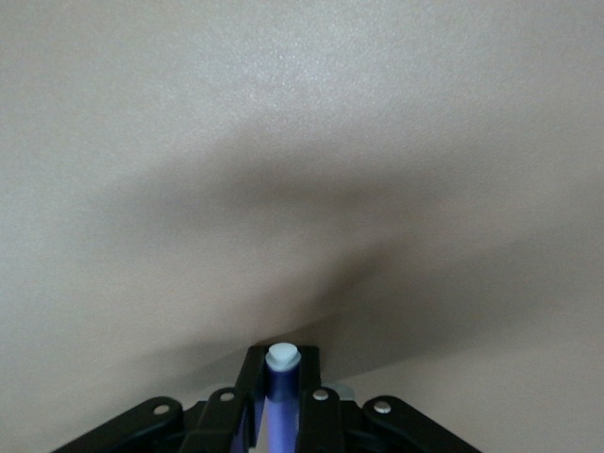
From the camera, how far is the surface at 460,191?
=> Around 13.4 cm.
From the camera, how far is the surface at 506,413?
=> Around 15.8 cm.
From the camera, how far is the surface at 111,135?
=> Around 13.0 cm.
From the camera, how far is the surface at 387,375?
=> Around 15.4 cm.
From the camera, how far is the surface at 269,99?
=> Around 12.7 cm.
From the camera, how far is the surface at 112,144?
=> Around 13.1 cm.
